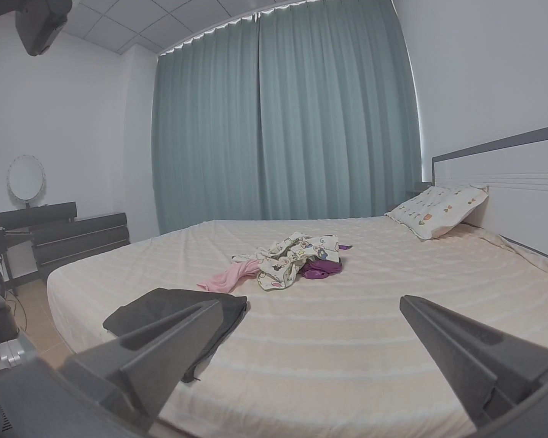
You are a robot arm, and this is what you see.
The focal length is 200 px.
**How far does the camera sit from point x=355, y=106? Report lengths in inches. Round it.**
63 in

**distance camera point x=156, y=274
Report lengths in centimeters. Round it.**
72 cm

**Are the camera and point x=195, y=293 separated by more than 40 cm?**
yes

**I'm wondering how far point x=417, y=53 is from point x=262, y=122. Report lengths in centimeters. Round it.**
166 cm

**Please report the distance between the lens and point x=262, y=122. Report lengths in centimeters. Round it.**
194 cm

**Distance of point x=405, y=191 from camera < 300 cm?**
yes

